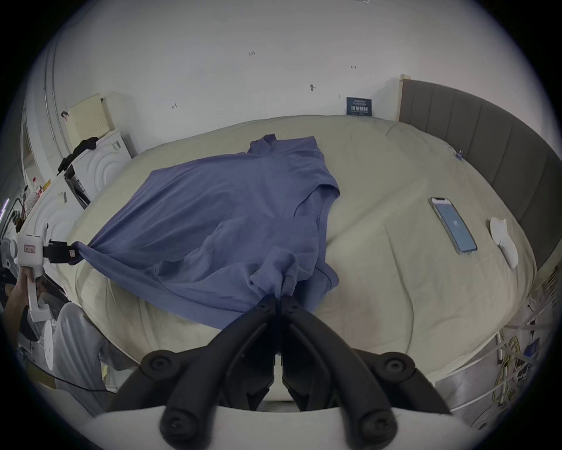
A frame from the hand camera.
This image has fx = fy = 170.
the surface at (406, 144) z-depth	17.4in.
the surface at (167, 214) distance to camera	11.8in.
estimated 3D distance, the surface at (406, 144) to the surface at (164, 333)	32.0in.
point-to-point distance the surface at (215, 108)–the surface at (167, 214)	39.4in.
